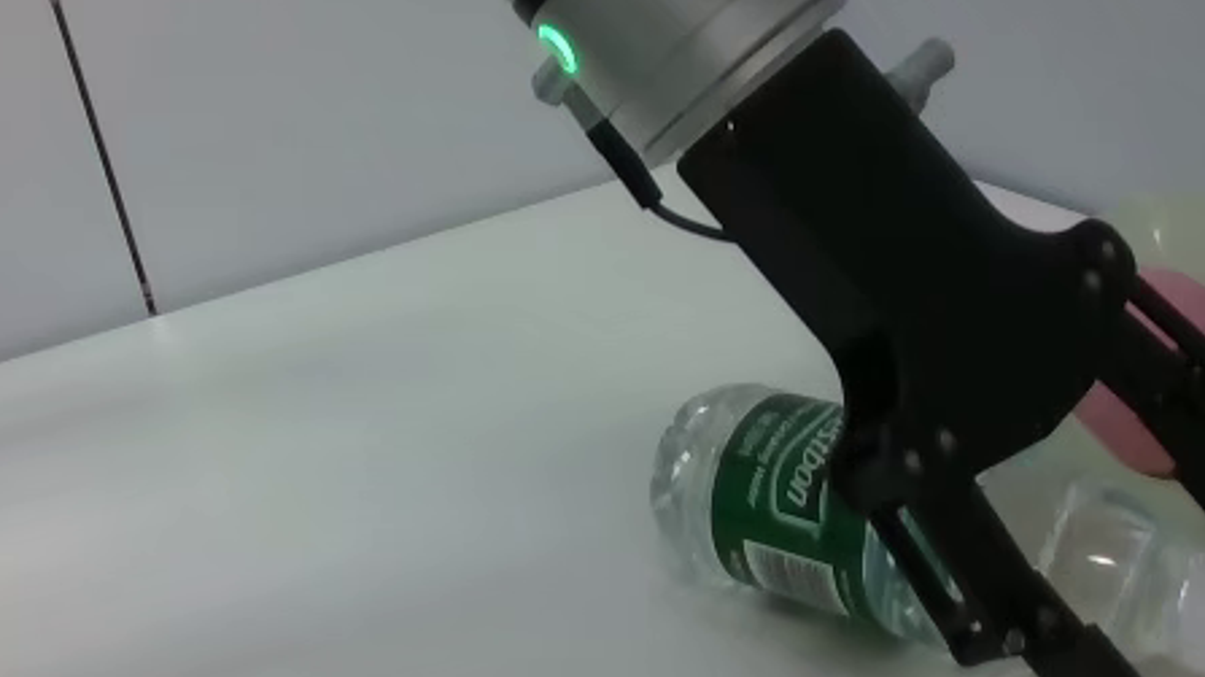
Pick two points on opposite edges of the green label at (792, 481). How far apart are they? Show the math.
Real span ≈ 5.8 cm
Edges: (792, 397), (792, 597)
Apparent span = 597 - 397 = 200 px
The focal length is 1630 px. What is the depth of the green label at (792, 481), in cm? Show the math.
Distance = focal length * real span / apparent span = 1630 * 5.8 / 200 = 47.3 cm
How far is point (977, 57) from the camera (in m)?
0.800
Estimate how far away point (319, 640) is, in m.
0.531
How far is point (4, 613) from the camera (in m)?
0.592
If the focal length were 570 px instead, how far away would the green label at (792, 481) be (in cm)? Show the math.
Distance = focal length * real span / apparent span = 570 * 5.8 / 200 = 16.5 cm
